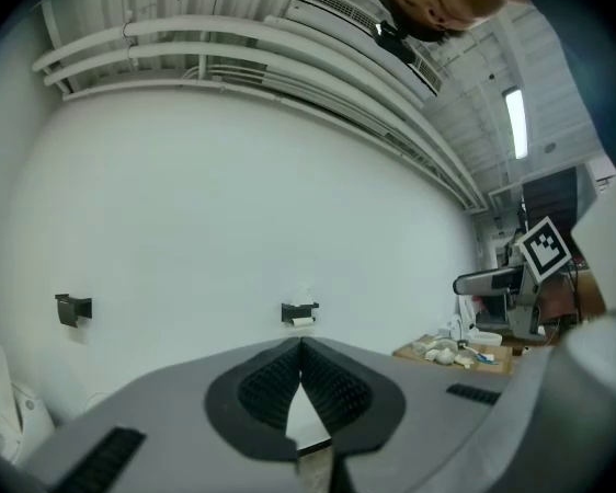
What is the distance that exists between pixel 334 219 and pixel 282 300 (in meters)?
0.585

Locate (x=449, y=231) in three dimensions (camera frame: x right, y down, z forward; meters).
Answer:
(1.988, -0.236, 1.951)

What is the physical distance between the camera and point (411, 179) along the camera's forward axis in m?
1.662

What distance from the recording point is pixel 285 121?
1.044 metres

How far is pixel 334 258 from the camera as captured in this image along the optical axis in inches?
38.51

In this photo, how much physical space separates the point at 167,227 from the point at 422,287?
6.381ft

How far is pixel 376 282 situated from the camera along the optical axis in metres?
1.096

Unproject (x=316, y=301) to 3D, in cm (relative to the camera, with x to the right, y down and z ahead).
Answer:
(4.7, 30.1, 86.9)

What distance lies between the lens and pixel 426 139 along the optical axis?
1.326m

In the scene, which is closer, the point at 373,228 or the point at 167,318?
the point at 167,318

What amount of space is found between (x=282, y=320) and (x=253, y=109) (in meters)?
1.379

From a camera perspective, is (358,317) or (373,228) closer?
(358,317)

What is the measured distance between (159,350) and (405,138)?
242.3 centimetres

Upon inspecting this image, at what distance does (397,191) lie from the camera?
1449 millimetres

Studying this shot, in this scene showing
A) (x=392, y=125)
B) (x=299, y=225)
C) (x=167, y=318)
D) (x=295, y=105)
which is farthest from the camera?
(x=392, y=125)

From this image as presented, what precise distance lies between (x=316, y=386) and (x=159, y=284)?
81.2 centimetres

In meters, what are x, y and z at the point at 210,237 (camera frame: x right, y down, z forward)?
(-0.452, -0.049, 0.702)

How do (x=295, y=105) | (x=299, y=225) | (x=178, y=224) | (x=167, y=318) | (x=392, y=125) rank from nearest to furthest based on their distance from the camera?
(x=167, y=318)
(x=178, y=224)
(x=299, y=225)
(x=295, y=105)
(x=392, y=125)

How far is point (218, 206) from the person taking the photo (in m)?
0.743

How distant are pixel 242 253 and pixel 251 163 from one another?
1.714 feet

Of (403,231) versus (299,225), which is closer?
(299,225)

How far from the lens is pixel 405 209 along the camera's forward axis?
4.745 ft

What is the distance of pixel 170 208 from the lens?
2.087 feet
